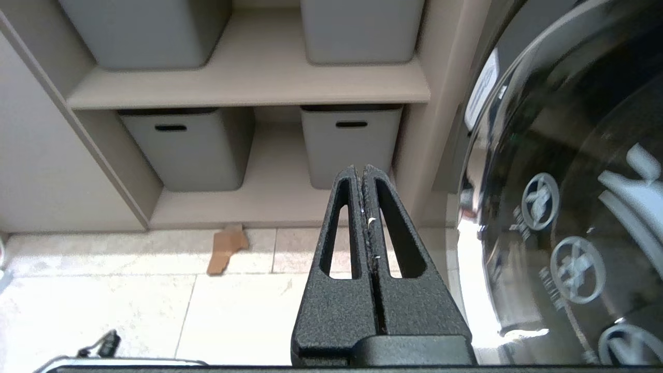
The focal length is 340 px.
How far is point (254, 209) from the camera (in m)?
0.99
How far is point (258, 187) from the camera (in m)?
1.04
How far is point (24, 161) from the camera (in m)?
0.75
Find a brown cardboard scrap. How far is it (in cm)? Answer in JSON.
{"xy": [231, 241], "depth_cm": 95.2}
